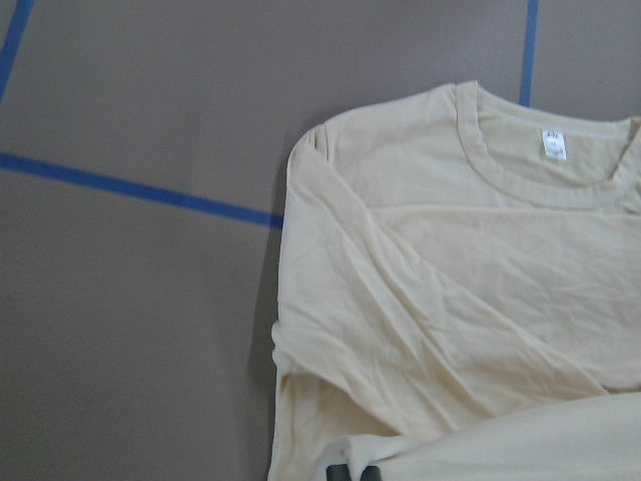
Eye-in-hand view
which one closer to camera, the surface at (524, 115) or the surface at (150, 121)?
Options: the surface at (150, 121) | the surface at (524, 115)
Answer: the surface at (150, 121)
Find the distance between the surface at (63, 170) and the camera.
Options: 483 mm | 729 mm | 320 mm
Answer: 320 mm
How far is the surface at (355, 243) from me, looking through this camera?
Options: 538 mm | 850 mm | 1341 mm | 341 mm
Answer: 341 mm
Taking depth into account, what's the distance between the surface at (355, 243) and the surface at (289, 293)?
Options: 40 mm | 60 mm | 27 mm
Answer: 60 mm
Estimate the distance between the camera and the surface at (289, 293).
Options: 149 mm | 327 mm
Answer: 327 mm
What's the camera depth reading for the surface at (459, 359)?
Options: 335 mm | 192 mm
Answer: 335 mm
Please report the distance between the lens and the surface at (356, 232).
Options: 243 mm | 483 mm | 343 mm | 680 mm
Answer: 343 mm
